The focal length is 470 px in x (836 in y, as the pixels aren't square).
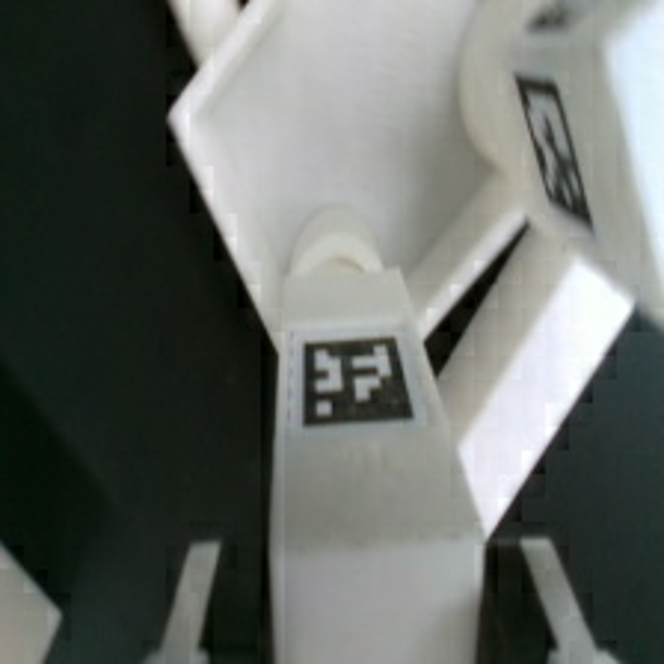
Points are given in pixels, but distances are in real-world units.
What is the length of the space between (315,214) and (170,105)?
1.98 inches

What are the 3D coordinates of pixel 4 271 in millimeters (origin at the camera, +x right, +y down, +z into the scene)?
(-112, -10, 158)

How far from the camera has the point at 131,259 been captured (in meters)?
0.158

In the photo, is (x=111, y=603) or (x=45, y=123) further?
(x=111, y=603)

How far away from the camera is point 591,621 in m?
0.191

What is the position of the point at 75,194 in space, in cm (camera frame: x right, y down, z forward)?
(-8.6, -2.4, 15.4)

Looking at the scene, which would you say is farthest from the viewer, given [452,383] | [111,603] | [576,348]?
[111,603]

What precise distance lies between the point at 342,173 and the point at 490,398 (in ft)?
0.203

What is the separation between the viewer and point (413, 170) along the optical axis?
0.156 metres

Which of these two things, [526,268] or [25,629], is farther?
[25,629]

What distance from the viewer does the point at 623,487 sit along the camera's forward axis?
7.13 inches

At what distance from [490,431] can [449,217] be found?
4.3 cm

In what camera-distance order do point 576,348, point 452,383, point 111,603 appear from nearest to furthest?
point 576,348, point 452,383, point 111,603

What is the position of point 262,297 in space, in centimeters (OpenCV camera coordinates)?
(-2.4, -0.5, 14.9)

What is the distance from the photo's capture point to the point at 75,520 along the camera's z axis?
0.570 feet

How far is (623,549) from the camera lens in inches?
7.31

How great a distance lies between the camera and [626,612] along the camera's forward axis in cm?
19.1

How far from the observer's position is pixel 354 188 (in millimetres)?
156

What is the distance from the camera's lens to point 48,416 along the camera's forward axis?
16.7 cm

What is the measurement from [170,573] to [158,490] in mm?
20

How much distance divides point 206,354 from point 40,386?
58 millimetres

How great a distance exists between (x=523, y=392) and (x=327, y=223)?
0.067m
